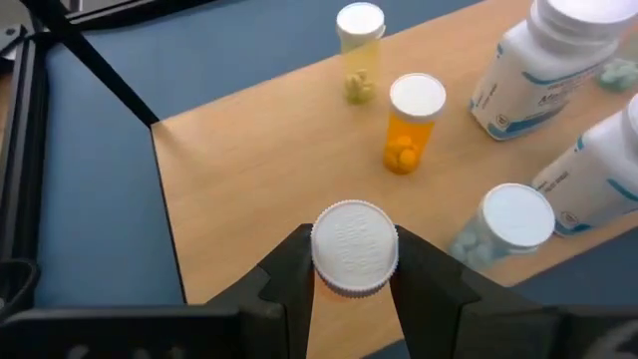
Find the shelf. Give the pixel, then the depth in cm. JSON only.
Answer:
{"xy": [250, 189], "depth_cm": 20.7}

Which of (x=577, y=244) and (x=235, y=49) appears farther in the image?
(x=235, y=49)

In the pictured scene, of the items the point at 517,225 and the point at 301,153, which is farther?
the point at 301,153

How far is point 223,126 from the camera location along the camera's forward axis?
22.9cm

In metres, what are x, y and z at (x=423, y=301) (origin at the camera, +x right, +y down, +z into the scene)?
(0.023, 0.027, 0.073)

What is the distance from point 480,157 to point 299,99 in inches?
5.06

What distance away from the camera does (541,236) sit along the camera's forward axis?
12.3 cm

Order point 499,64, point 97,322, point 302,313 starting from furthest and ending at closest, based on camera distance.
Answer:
point 499,64, point 302,313, point 97,322

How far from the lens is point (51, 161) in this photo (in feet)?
0.92

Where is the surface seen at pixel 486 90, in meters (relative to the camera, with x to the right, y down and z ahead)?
(0.097, -0.054, 0.188)

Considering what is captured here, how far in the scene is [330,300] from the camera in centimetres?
17.4

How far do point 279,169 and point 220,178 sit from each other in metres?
0.04

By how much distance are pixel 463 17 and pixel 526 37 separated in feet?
0.40

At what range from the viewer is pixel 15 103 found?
28.6cm

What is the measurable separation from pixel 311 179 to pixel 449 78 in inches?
4.94

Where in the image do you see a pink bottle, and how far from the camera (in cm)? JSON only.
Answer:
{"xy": [356, 247], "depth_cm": 9.0}

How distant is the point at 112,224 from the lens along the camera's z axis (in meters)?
0.25

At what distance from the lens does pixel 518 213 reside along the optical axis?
12.7 centimetres

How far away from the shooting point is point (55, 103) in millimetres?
309
